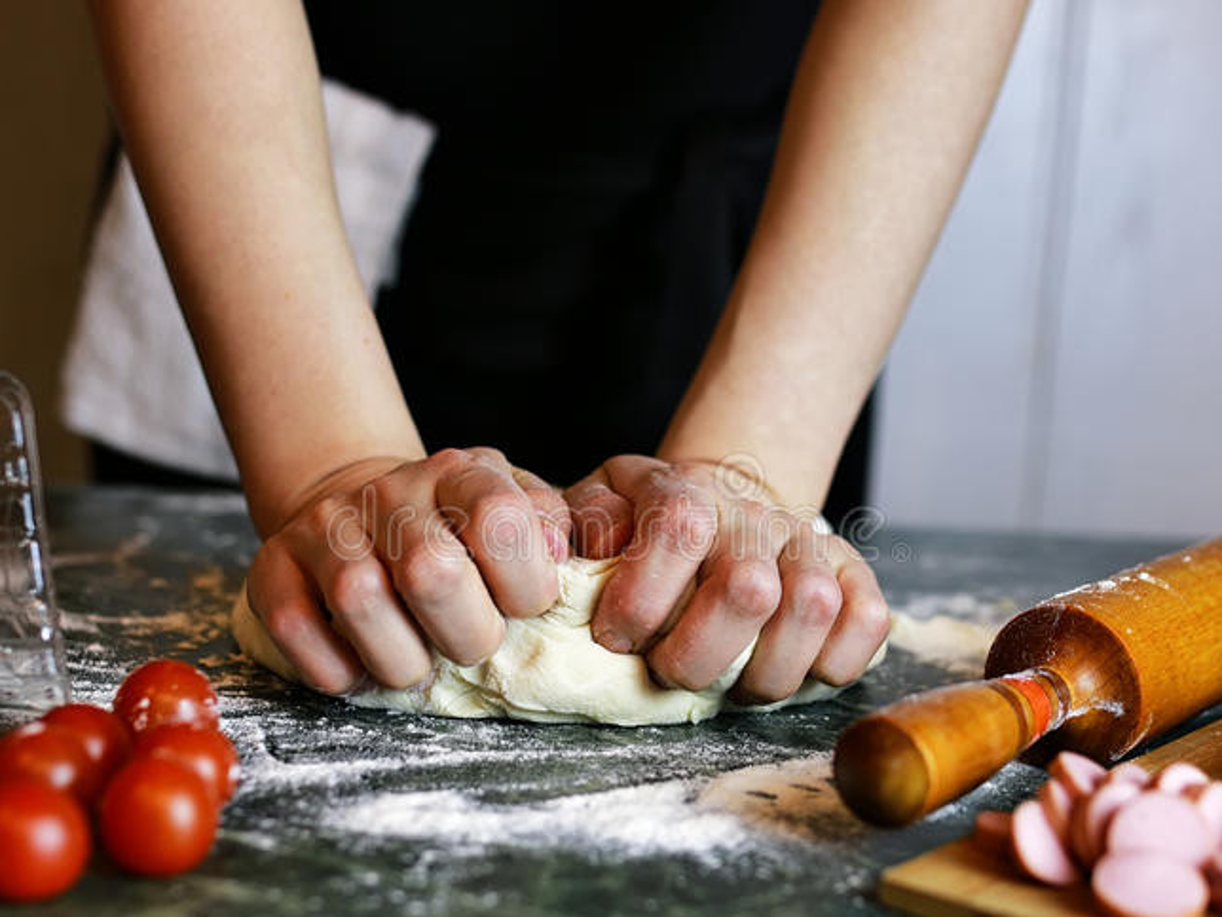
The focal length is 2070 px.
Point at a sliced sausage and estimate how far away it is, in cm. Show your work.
Pixel: (1150, 889)
Opposite edges: (1093, 878), (1207, 900)
Apparent span = √((1207 − 1093)² + (900 − 878)²) = 116 px
Physical span ≈ 2.4 cm
Depth = focal length × physical span ÷ apparent span = 2070 × 2.4 ÷ 116 = 42.8 cm
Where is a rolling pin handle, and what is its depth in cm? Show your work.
Pixel: (942, 743)
Opposite edges: (839, 790), (1063, 688)
Apparent span = √((1063 − 839)² + (790 − 688)²) = 246 px
Physical span ≈ 5.5 cm
Depth = focal length × physical span ÷ apparent span = 2070 × 5.5 ÷ 246 = 46.3 cm
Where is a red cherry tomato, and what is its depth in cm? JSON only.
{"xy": [23, 842], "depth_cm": 42.6}
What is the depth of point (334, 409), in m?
0.607
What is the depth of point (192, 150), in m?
0.623
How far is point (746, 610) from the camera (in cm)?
53.8
